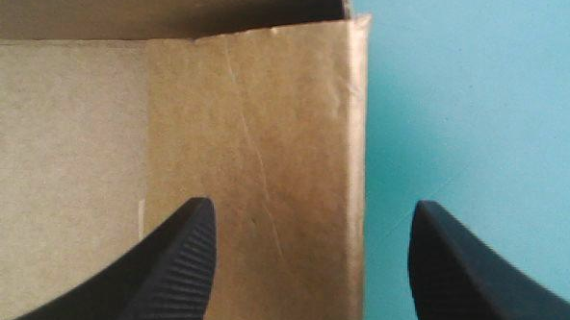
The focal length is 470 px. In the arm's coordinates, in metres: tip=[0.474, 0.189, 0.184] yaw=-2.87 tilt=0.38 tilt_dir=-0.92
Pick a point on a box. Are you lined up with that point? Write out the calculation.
Box: at (155, 92)
Spot straight below the gripper: (340, 177)
Gap right in the image ~ -0.083 m
Gap up in the image ~ 0.037 m
Image right, in the arm's axes = (cos(yaw), sin(yaw)) = (cos(-2.87), sin(-2.87)) = (-0.963, -0.268)
Image up, in the arm's axes = (-sin(yaw), cos(yaw)) = (0.268, -0.963)
Move = gap right * image right + gap up * image up = -0.083 * (-0.963, -0.268) + 0.037 * (0.268, -0.963) = (0.090, -0.013) m
Goal = tip + move = (0.474, 0.189) + (0.090, -0.013) = (0.564, 0.176) m
Distance to move = sqrt(0.090**2 + (-0.013)**2) = 0.091 m
Lined up (within 0.02 m)? 0.091 >= 0.02, so no
